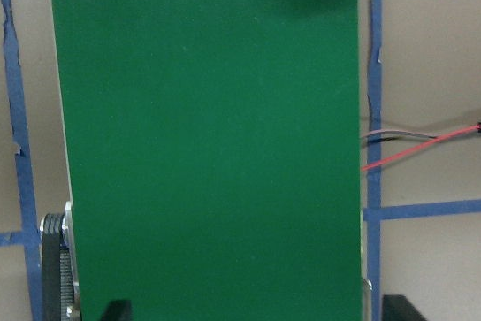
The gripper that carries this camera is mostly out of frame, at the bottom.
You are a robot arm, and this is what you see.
I need to move sideways to line up with the green conveyor belt at pixel (x=209, y=57), and the move is 0.019 m left.
The camera is separated from the green conveyor belt at pixel (x=209, y=57) by 0.200 m.
To bring the jaws onto the green conveyor belt at pixel (x=209, y=57) vertically in the wrist view, the gripper should travel 0.104 m up.
